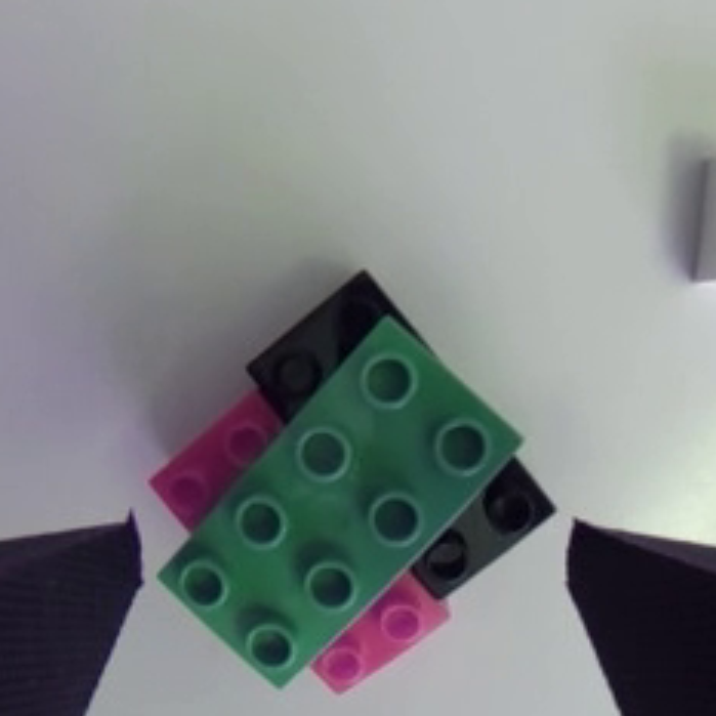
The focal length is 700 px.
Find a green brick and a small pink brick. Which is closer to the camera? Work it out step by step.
Green brick: at (394, 447), depth ≈ 11.4 cm
Small pink brick: at (407, 613), depth ≈ 13.7 cm
Comparison: 11.4 < 13.7
Closer: green brick
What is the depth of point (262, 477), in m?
0.116
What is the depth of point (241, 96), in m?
0.154
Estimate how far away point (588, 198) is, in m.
0.152
